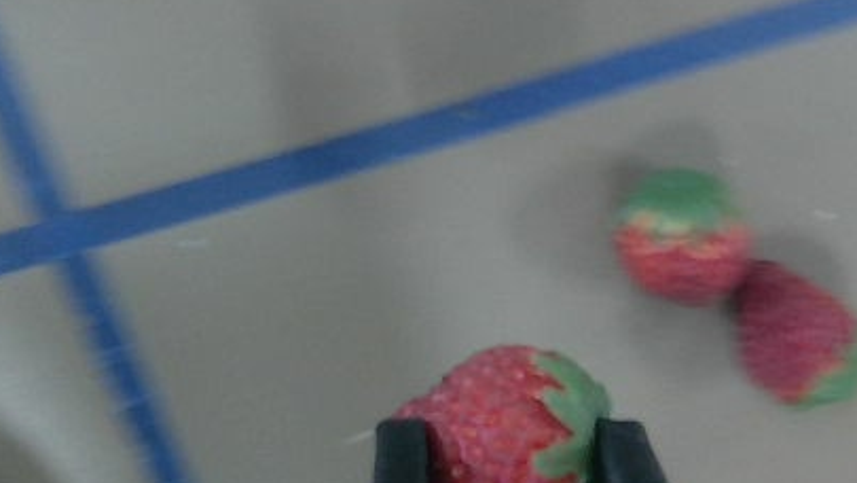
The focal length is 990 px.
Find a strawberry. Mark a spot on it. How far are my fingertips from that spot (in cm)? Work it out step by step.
Where the fingertips would meet: at (512, 479), depth ≈ 15.9 cm
Strawberry: at (513, 416), depth ≈ 14.7 cm
Ahead = object depth − fingertip depth = 14.7 − 15.9 = -1.2 cm
Right of the fingertips ≈ -0.1 cm
Down from the fingertips ≈ -1.2 cm
Total distance = √(ahead² + right² + down²) = √((-1.2)² + (-0.1)² + (-1.2)²) = 1.7 cm
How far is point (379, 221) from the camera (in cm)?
23.2
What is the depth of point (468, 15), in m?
0.222
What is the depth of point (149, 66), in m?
0.213
